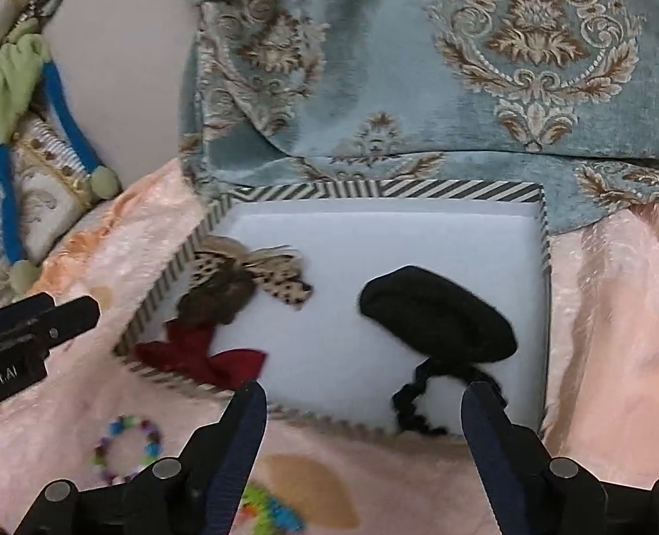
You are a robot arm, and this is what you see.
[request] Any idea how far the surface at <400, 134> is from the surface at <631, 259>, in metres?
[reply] approx. 0.264m
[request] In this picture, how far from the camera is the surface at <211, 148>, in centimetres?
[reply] approx. 49.9cm
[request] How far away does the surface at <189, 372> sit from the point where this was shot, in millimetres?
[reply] approx. 276mm
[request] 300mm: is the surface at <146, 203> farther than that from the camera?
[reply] yes
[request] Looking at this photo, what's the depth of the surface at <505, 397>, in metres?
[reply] approx. 0.212m
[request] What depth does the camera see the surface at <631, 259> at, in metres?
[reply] approx. 0.238m
